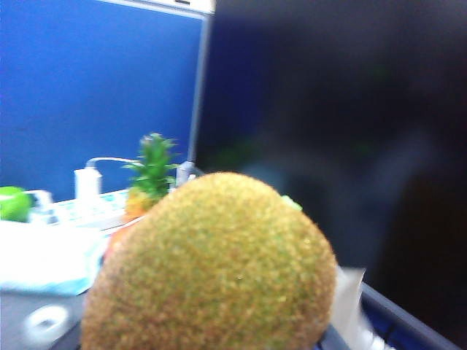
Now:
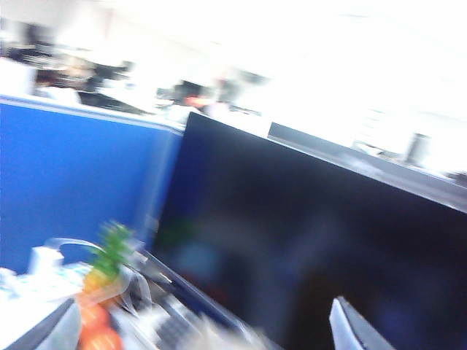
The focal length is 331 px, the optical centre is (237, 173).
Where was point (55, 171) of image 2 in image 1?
[77, 75]
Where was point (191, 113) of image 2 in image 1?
out of view
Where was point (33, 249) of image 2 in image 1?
[75, 172]
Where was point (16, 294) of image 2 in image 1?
[56, 219]
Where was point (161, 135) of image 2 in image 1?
[202, 28]
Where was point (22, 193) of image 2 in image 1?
[44, 103]
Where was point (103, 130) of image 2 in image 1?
[127, 21]
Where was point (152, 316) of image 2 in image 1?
hidden
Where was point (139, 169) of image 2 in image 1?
[179, 75]
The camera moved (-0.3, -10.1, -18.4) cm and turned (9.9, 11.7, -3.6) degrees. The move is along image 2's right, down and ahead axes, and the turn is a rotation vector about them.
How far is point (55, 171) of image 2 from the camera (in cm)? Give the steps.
Same point in image 1: (77, 75)
Lens distortion: small
Corrected for the turn = (77, 75) rotated by (-9.9, -11.7, 3.6) degrees = (-2, 114)
Disparity in x = -2 - 55 = -57 px
Pixels from centre = -2 - 237 = -239 px
Depth = (focal length * move right - pixels from centre * move ahead) / disparity = (331 * (-0.3) - (-239) * (-18.4)) / (-57) = (-99.3 - 4397.6) / (-57) = -4496.9 / (-57) = 78.9 cm
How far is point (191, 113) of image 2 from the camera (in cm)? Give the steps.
Same point in image 1: out of view, so can't triangulate
Depth ≈ 69.8 cm
